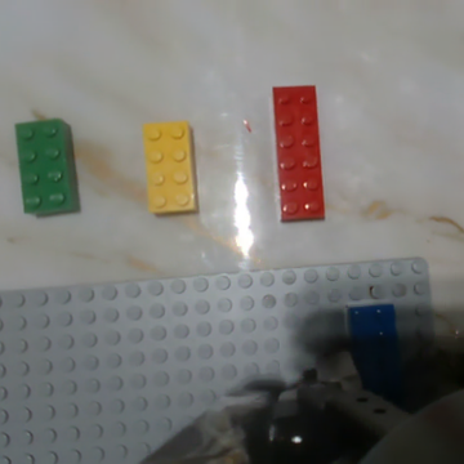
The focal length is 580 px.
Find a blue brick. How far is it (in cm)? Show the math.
Position in the image: (374, 331)
Endpoints: (353, 359), (400, 353)
Apparent size = sqrt((400 - 353)^2 + (359 - 353)^2) = 47 px
Real size ≈ 1.7 cm
Distance = focal length * real size / apparent size = 580 * 1.7 / 47 = 21.0 cm
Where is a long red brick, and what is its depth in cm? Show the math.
Position in the image: (294, 135)
Endpoints: (293, 86), (303, 219)
Apparent size = sqrt((303 - 293)^2 + (219 - 86)^2) = 133 px
Real size ≈ 4.9 cm
Distance = focal length * real size / apparent size = 580 * 4.9 / 133 = 21.4 cm
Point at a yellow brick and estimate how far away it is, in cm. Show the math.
Position in the image: (168, 166)
Endpoints: (166, 123), (173, 213)
Apparent size = sqrt((173 - 166)^2 + (213 - 123)^2) = 90 px
Real size ≈ 3.2 cm
Distance = focal length * real size / apparent size = 580 * 3.2 / 90 = 20.6 cm
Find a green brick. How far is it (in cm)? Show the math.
Position in the image: (47, 164)
Endpoints: (42, 120), (52, 214)
Apparent size = sqrt((52 - 42)^2 + (214 - 120)^2) = 95 px
Real size ≈ 3.4 cm
Distance = focal length * real size / apparent size = 580 * 3.4 / 95 = 20.8 cm
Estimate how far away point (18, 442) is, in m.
0.204
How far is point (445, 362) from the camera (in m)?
0.216
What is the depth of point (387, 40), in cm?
22.5
